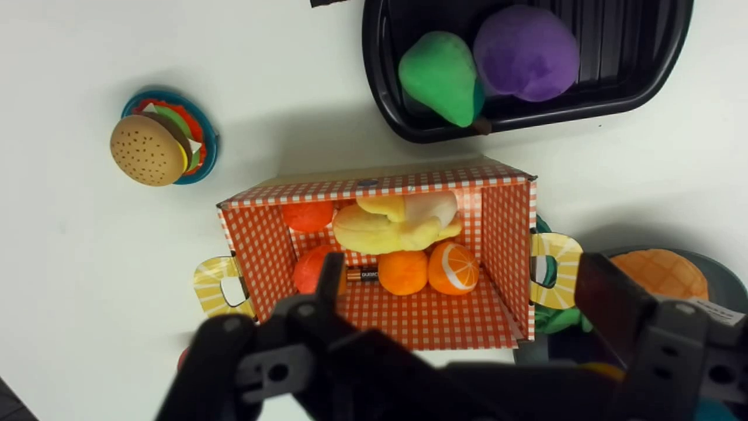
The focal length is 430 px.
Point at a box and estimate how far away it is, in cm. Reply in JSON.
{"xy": [481, 319], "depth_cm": 43.8}
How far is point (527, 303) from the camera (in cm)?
39.7
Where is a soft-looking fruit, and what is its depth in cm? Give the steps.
Position in the image: (453, 264)
Opposite edges: (454, 242), (454, 294)
Size in pixels = 294 − 242 = 52 px
True size ≈ 5.5 cm
Distance = focal length × true size / size in pixels = 430 × 5.5 / 52 = 45.5 cm
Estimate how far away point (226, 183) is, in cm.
47.0
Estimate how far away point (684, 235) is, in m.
0.464
